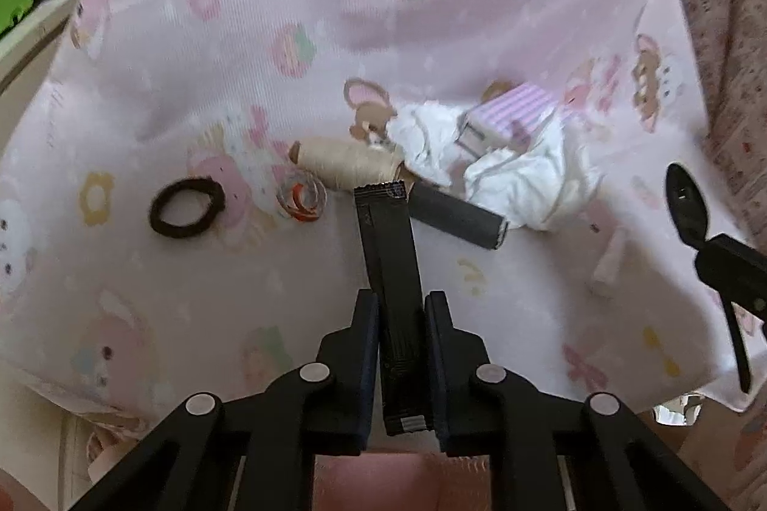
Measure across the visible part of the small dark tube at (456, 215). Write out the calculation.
True size ~ 1.8 cm
Edges: (449, 234), (463, 200)
Apparent size = sqrt((463 - 449)**2 + (234 - 200)**2) = 37 px
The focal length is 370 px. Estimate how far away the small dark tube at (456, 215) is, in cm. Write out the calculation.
Distance = focal length * true size / apparent size = 370 * 1.8 / 37 = 18.0 cm
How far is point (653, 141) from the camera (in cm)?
28.3
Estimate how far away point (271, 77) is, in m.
0.20
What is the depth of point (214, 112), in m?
0.20
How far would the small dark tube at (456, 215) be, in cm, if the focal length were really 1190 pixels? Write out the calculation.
Distance = focal length * true size / apparent size = 1190 * 1.8 / 37 = 57.9 cm
